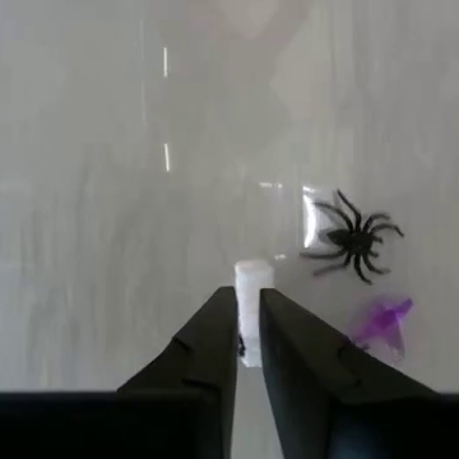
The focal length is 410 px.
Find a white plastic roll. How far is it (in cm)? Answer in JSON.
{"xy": [254, 269], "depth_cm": 14.0}
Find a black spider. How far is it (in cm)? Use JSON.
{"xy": [353, 237], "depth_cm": 14.1}
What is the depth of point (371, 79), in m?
0.14
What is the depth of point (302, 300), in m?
0.14
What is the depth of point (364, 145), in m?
0.14
